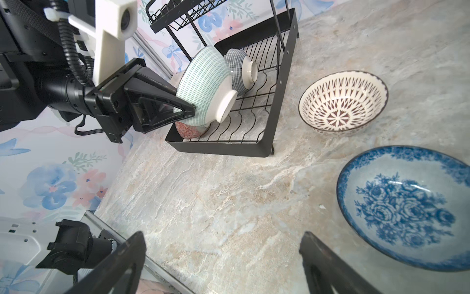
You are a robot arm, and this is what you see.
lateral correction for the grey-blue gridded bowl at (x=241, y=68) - right
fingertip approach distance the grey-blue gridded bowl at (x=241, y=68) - 37.9 centimeters
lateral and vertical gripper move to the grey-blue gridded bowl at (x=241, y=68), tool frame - right 3.8 centimeters, up 6.9 centimeters
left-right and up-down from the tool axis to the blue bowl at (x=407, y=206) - right 22.4 centimeters, down 6.4 centimeters
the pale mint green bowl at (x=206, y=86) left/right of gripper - left
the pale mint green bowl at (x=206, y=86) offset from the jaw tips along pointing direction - 15.9 centimeters
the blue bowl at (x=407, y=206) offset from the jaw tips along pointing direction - 9.0 centimeters
